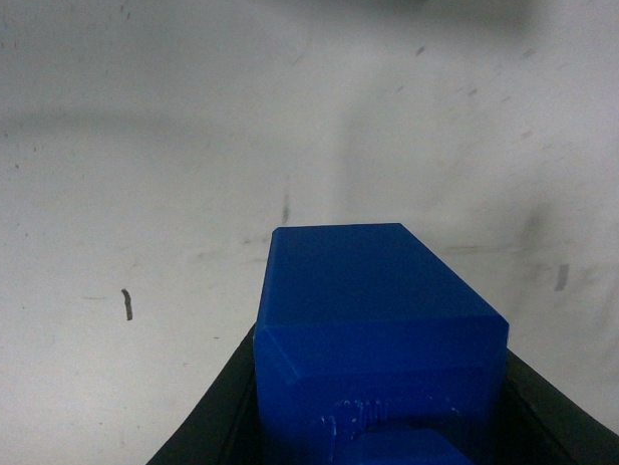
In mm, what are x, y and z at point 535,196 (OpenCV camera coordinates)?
(108, -17, 190)

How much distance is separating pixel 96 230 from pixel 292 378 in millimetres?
145

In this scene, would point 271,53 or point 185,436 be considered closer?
point 185,436

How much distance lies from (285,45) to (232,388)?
0.138m

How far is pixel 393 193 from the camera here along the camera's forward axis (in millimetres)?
183

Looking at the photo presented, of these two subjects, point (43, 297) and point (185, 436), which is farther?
point (43, 297)

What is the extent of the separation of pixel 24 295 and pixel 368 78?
18.0cm

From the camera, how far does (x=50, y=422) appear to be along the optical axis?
0.195m

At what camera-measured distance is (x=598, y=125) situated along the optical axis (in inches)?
7.24

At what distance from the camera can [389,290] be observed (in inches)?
3.10

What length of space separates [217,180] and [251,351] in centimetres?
10.6

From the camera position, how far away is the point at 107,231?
6.89 inches

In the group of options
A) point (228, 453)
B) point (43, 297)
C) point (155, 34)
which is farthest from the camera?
point (43, 297)

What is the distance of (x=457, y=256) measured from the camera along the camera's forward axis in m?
0.193

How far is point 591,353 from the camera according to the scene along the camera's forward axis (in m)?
0.214

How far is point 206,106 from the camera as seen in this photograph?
166mm

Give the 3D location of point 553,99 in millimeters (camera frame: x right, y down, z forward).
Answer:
(111, -60, 179)

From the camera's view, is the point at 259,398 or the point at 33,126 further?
the point at 33,126

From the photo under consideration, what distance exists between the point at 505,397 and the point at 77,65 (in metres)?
0.182

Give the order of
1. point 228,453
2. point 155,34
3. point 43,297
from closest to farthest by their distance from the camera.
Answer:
point 228,453 → point 155,34 → point 43,297

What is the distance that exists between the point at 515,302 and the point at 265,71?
6.50 inches

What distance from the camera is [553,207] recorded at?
192 millimetres

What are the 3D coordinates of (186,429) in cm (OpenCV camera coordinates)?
(-2.0, 3.2, 6.5)
